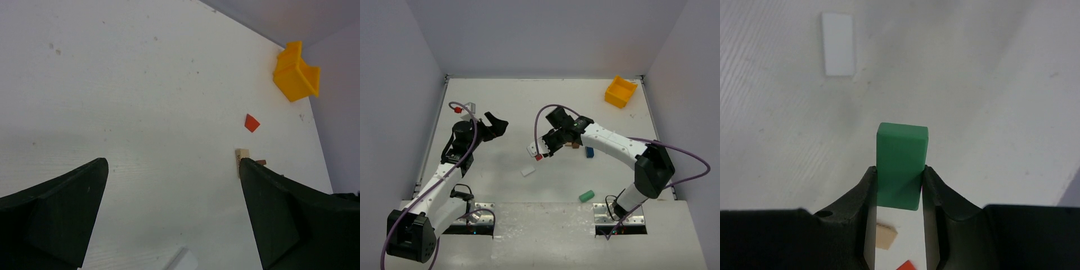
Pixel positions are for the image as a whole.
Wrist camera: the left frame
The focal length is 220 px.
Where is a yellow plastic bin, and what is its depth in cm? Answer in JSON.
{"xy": [295, 69], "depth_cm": 59.4}
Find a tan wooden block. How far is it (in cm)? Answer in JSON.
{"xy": [243, 152], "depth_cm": 47.4}
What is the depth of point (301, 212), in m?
0.072
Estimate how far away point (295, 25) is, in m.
0.707
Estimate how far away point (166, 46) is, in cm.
42.3
